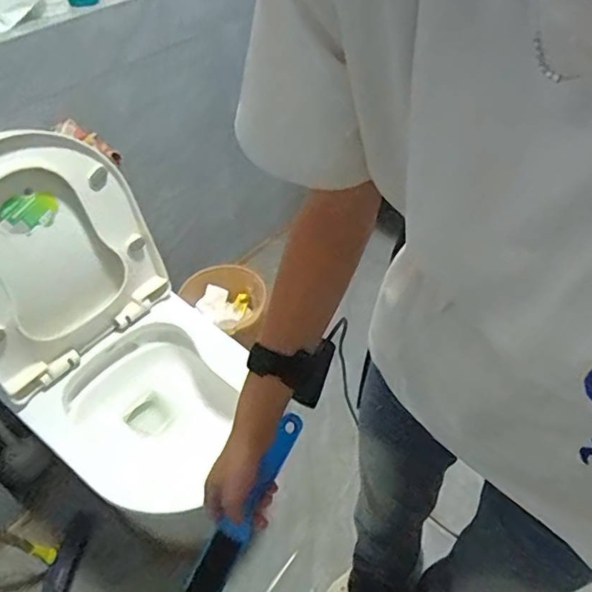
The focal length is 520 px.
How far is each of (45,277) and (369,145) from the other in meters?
0.84

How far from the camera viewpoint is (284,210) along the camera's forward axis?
1926mm

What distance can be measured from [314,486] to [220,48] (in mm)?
1124

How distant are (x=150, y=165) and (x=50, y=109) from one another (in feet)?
1.01

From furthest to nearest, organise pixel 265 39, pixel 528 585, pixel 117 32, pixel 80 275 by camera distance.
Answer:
pixel 117 32 > pixel 80 275 > pixel 528 585 > pixel 265 39

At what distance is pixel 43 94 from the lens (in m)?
1.05

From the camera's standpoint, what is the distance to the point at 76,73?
1.09m

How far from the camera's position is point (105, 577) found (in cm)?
116.3

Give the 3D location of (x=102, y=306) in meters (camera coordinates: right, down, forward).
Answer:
(-0.396, 0.021, 1.072)

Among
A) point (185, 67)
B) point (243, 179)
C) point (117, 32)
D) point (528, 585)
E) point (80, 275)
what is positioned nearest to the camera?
point (528, 585)

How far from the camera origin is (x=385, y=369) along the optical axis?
1.733 ft

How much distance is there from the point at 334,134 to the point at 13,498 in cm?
122.7

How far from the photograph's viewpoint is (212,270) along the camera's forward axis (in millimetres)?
1507

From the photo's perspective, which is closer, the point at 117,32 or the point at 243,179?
the point at 117,32

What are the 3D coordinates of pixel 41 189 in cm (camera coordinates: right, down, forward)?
(-45.2, -18.9, 92.8)

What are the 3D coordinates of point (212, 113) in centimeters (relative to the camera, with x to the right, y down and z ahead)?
(-21.5, -47.5, 134.9)

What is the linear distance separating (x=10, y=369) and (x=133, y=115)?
63.7 cm

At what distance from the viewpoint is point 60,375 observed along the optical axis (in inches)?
41.68

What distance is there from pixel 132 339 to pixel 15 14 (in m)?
0.68

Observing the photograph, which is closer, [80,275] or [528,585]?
[528,585]

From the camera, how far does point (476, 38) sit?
0.689ft

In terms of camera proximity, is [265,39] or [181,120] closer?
[265,39]

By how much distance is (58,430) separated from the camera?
1.10 meters
